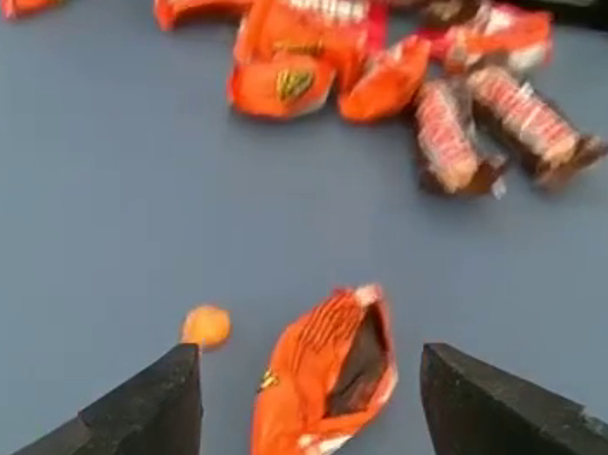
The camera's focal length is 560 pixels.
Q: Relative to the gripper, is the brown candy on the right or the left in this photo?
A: right
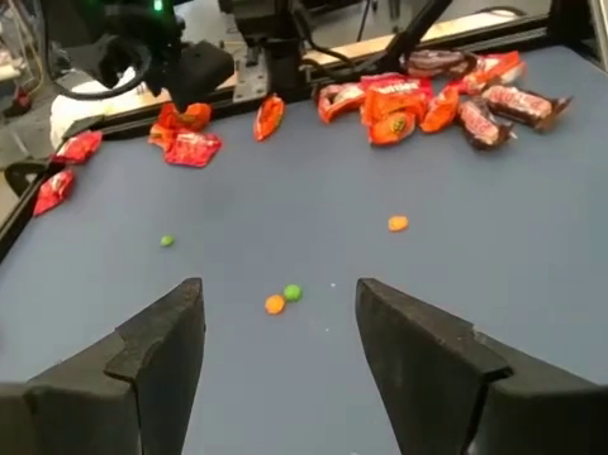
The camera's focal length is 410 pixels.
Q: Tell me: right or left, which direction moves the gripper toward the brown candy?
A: right
